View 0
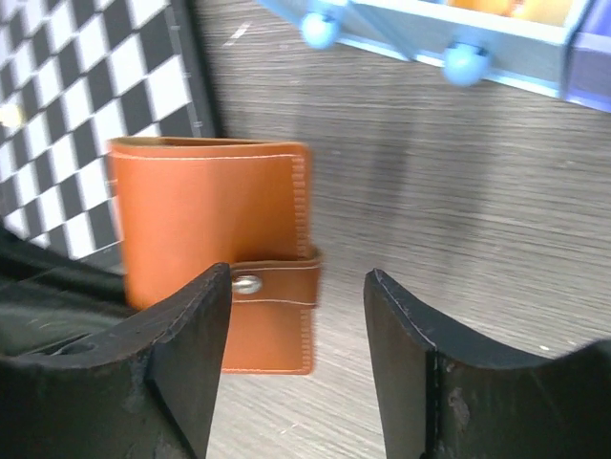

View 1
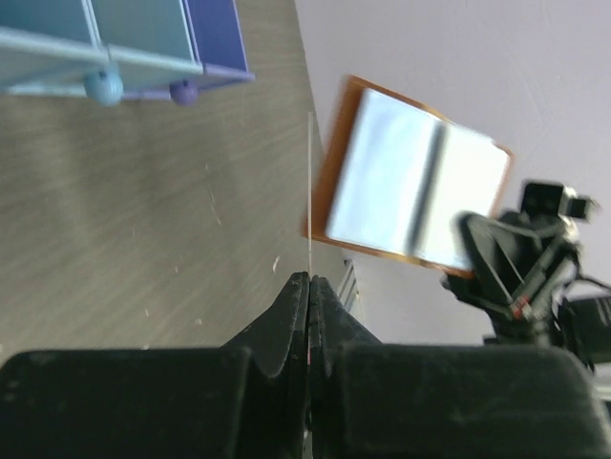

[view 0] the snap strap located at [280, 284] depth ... 15.9 centimeters.
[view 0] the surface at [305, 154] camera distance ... 14.0 centimeters.
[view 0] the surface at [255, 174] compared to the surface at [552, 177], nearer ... The surface at [255, 174].
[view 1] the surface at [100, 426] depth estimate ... 3.0 centimeters.
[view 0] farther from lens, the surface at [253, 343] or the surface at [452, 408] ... The surface at [253, 343].
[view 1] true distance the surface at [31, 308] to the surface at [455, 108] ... 63.8 centimeters.
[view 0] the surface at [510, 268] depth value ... 20.0 centimeters.
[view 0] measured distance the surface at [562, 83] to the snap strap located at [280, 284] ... 13.6 centimeters.
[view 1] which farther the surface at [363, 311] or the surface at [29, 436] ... The surface at [363, 311].
